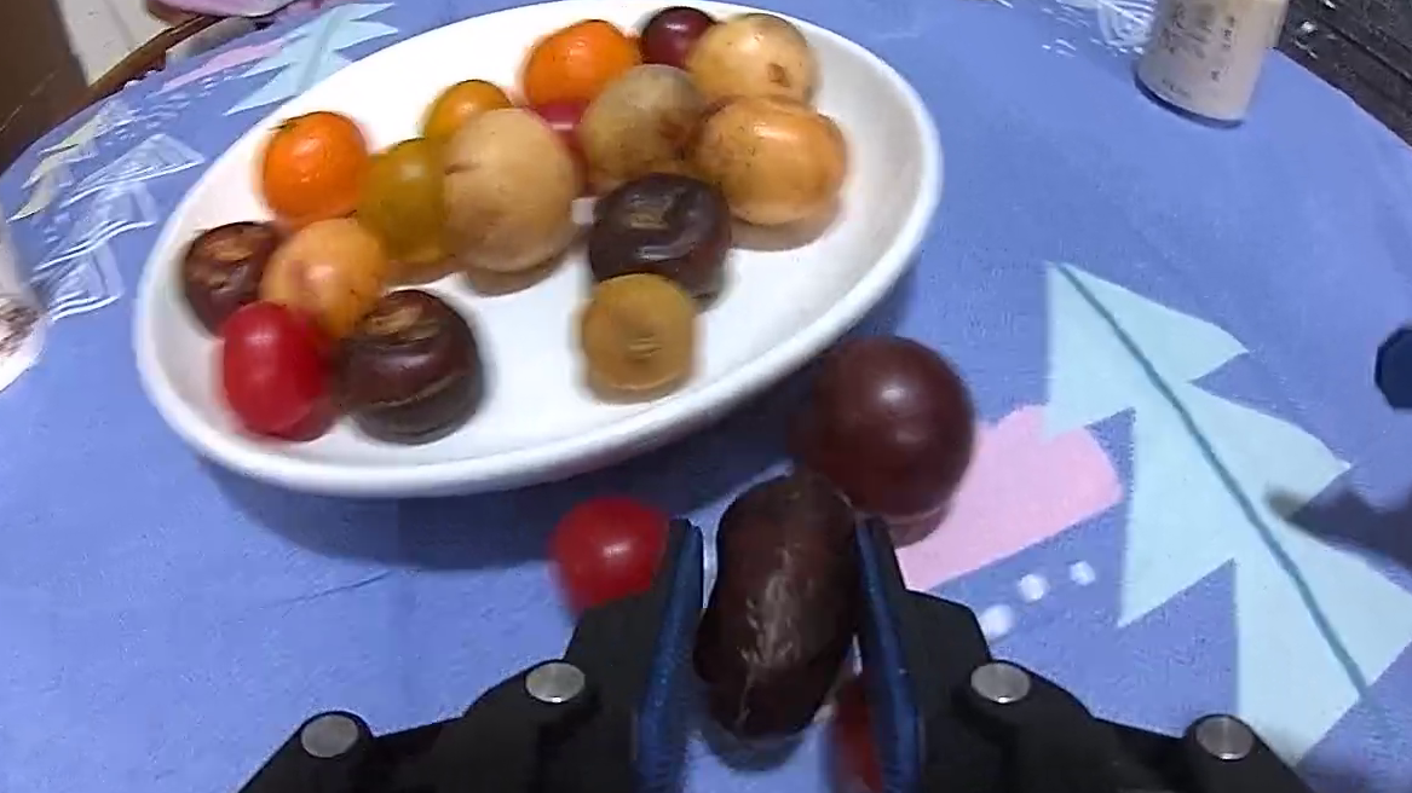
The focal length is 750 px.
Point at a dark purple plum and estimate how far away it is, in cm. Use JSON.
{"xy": [888, 423], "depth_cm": 14.0}
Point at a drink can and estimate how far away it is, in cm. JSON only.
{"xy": [1208, 28], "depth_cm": 28.5}
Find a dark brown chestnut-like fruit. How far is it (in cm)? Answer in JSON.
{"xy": [779, 607], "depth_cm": 10.3}
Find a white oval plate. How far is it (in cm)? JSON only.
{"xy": [871, 277], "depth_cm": 16.1}
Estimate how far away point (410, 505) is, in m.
0.162
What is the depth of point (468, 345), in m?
0.164
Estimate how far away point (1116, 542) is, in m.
0.159
